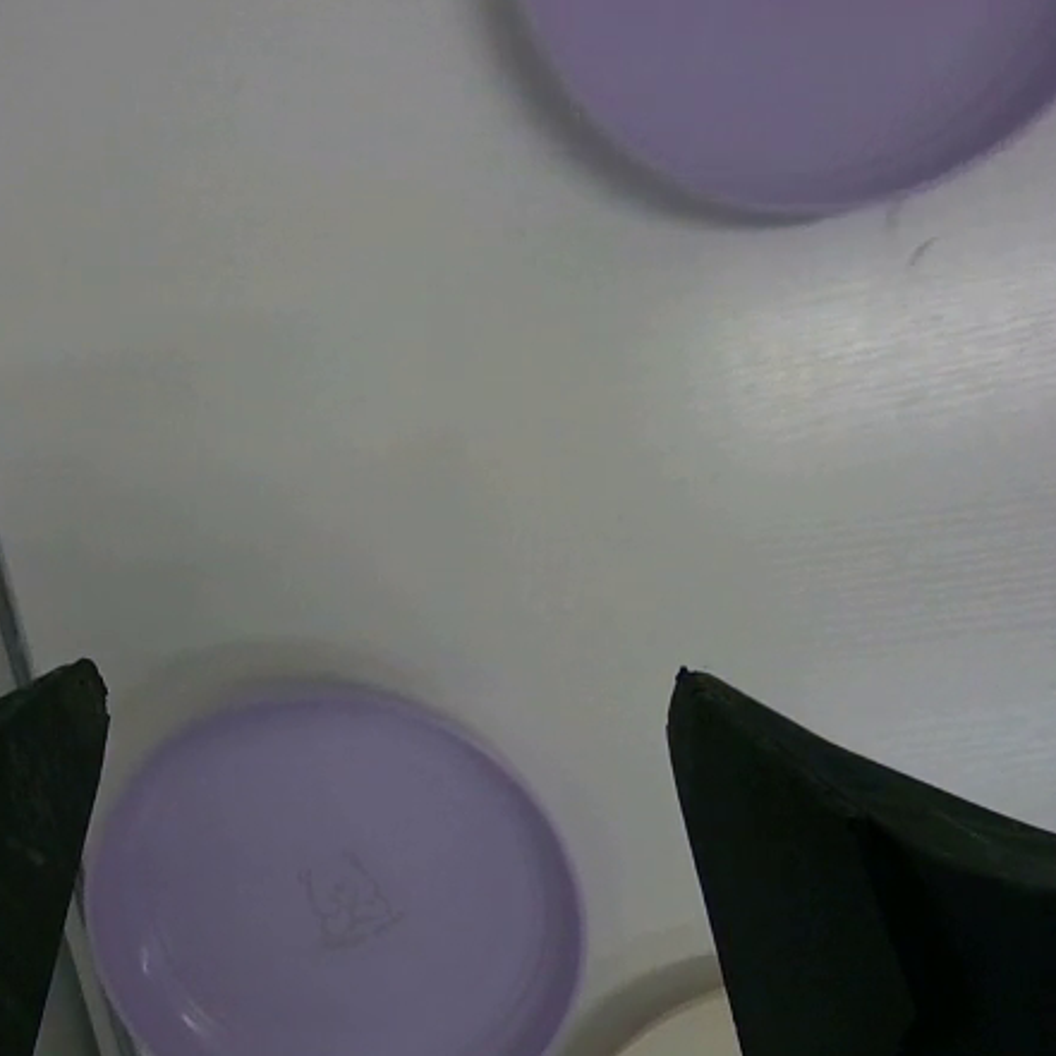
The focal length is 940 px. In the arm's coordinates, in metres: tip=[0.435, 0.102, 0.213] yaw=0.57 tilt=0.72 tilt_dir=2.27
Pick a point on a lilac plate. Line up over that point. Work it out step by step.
Lilac plate: at (334, 901)
Where the gripper would land: (476, 535)
Gap right in the image: about -0.058 m
Gap up in the image: about -0.150 m
Image right, in the arm's axes = (cos(yaw), sin(yaw)) = (cos(0.57), sin(0.57)) = (0.842, 0.540)
Image up, in the arm's axes = (-sin(yaw), cos(yaw)) = (-0.540, 0.842)
Move = gap right * image right + gap up * image up = -0.058 * (0.842, 0.540) + (-0.150) * (-0.540, 0.842) = (0.032, -0.158) m
New position = tip + move = (0.435, 0.102) + (0.032, -0.158) = (0.467, -0.056) m
Distance to move = sqrt(0.032^2 + (-0.158)^2) = 0.161 m
Lined up before moving (within 0.02 m)? 0.161 >= 0.02, so no
